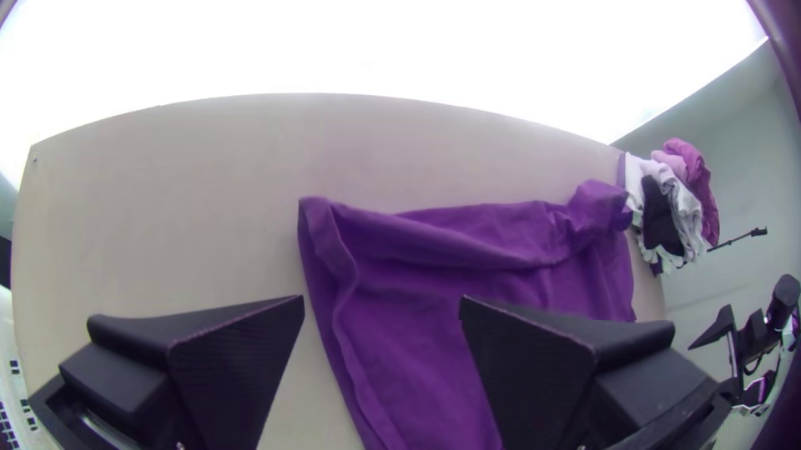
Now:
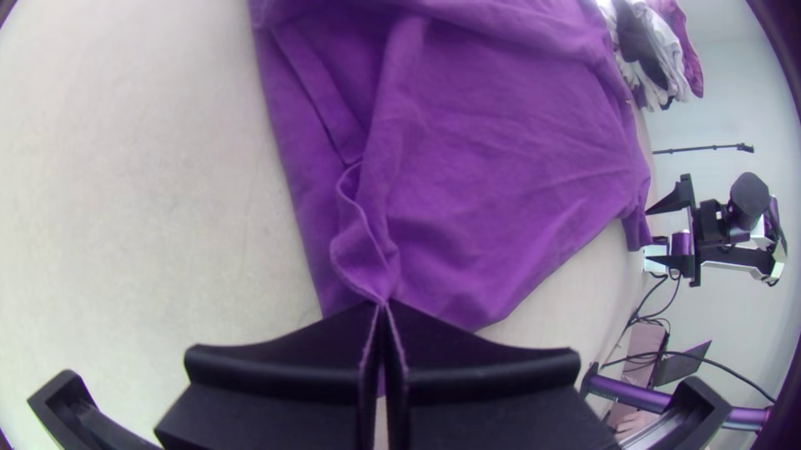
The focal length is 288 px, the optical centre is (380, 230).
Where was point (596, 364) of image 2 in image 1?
out of view
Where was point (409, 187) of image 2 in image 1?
out of view
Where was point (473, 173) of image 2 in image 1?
out of view
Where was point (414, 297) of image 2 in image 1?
out of view
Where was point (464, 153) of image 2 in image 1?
out of view
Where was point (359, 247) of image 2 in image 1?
out of view
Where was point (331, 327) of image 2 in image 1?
on the gripper
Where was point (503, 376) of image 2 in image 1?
on the gripper
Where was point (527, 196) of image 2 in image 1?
out of view
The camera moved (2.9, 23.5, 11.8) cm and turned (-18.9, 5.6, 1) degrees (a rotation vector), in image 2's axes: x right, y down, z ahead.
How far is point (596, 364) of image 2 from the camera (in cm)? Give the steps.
Match in image 1: out of view, so can't triangulate
Estimated depth: about 27.9 cm
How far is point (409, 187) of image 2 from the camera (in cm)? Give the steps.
Match in image 1: out of view, so can't triangulate
Estimated depth: about 13.8 cm
